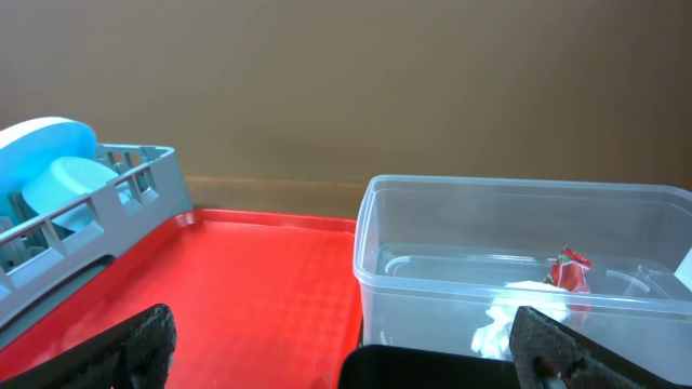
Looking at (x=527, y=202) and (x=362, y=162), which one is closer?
(x=527, y=202)

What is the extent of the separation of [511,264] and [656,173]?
0.350 m

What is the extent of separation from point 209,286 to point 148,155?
0.268 m

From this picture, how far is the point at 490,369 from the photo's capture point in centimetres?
25.0

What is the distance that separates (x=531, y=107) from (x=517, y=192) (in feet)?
0.754

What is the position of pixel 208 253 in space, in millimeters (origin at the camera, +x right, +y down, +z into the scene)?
(-170, 76, 443)

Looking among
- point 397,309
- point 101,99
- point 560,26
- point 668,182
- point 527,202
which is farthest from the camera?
point 101,99

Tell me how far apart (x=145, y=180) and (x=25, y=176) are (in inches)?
4.73

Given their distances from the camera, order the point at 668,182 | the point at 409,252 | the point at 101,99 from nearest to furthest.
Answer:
1. the point at 409,252
2. the point at 668,182
3. the point at 101,99

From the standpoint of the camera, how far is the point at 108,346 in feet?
0.227

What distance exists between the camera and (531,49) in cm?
50.0

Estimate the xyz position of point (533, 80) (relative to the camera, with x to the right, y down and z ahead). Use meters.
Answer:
(0.283, -0.167, 0.517)

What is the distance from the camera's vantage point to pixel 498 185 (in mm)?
374

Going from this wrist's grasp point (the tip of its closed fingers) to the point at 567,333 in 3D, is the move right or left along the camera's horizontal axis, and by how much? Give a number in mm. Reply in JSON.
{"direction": "right", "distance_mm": 49}

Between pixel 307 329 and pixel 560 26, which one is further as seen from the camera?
pixel 560 26

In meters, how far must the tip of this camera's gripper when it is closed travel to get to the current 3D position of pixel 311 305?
0.276

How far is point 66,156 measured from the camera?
42.2 centimetres

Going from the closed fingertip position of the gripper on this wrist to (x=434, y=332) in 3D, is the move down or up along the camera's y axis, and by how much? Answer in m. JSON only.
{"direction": "down", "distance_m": 0.068}

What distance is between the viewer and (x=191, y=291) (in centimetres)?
38.1

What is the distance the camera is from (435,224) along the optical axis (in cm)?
40.6

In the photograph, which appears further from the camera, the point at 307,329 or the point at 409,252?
the point at 409,252

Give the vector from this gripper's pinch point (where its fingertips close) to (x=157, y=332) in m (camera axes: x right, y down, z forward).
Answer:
(-0.046, 0.000, -0.008)

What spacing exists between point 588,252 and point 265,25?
54.1cm

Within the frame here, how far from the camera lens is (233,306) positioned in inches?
14.11

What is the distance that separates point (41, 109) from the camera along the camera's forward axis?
2.269ft

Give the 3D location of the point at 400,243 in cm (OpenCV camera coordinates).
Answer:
(7.0, 6.1, 42.7)

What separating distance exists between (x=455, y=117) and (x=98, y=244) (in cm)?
51.8
